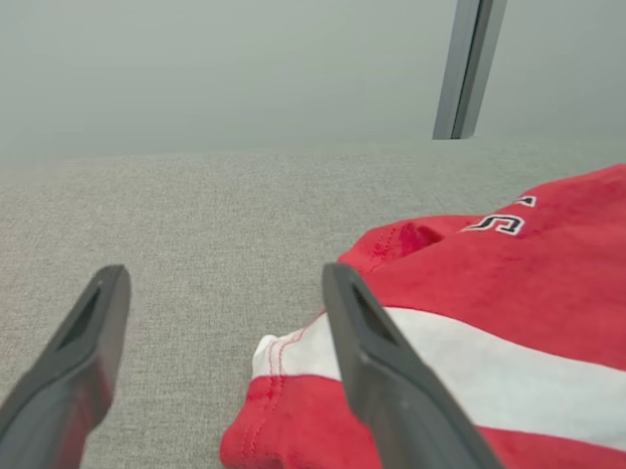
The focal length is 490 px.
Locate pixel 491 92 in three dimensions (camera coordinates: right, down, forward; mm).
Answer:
(255, -206, 751)

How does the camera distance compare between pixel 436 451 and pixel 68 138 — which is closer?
pixel 436 451

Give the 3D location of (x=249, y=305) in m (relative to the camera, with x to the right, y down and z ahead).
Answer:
(-0.033, 0.037, 0.249)

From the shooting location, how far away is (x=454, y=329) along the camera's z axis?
0.605 feet

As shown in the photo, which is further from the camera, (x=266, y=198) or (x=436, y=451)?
(x=266, y=198)

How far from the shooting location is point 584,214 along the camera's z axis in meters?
0.21

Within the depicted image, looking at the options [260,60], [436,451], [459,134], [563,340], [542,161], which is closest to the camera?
[436,451]

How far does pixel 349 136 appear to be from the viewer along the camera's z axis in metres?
0.74

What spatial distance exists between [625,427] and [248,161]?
0.32 metres

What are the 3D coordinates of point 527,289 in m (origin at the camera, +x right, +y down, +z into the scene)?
(0.081, 0.021, 0.199)

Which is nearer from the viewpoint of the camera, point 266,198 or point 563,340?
point 563,340

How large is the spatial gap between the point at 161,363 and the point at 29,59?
588 millimetres

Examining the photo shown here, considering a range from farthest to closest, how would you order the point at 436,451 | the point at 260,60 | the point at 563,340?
the point at 260,60 > the point at 563,340 > the point at 436,451

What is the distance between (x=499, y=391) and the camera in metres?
0.18

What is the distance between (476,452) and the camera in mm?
66

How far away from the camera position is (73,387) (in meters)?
0.07

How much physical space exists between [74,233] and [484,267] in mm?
248

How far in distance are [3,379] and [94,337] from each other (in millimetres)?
173

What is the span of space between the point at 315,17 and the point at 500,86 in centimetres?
29.1

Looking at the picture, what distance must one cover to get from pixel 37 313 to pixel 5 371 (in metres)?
0.04

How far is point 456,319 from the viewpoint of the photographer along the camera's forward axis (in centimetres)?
18.6

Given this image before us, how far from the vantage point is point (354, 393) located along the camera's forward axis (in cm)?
8.5

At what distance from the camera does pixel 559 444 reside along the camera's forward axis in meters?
0.16
